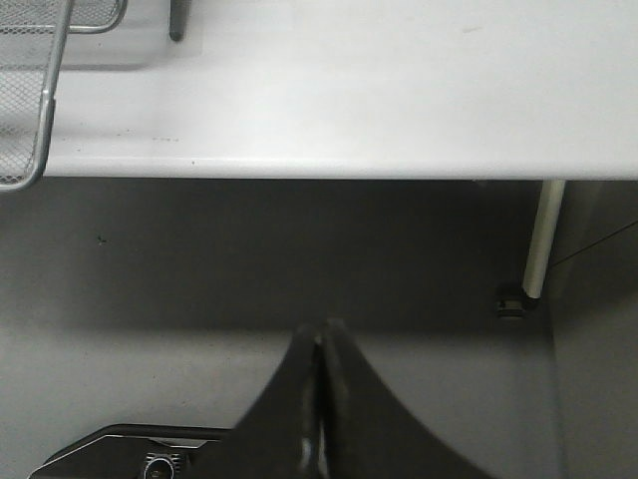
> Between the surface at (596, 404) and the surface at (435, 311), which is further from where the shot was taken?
the surface at (435, 311)
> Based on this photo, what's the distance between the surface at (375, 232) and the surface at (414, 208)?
105 millimeters
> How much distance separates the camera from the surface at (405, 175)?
378 millimeters
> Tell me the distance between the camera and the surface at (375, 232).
1106 millimeters
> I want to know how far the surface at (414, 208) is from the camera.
1114 millimeters
